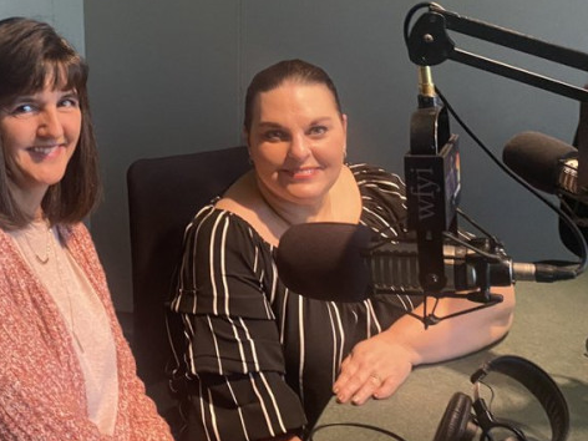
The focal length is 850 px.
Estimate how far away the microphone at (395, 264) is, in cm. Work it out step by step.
Edge pixels: (275, 263), (578, 263)
Actual size parallel to the image plane ≈ 30.8 cm
Size in pixels = 578 - 275 = 303 px
Depth = focal length × actual size / size in pixels = 850 × 30.8 / 303 = 86.4 cm
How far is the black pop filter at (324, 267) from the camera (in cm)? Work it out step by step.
Edge pixels: (275, 262), (369, 262)
Actual size parallel to the image plane ≈ 9.8 cm
Size in pixels = 369 - 275 = 94 px
Depth = focal length × actual size / size in pixels = 850 × 9.8 / 94 = 88.6 cm
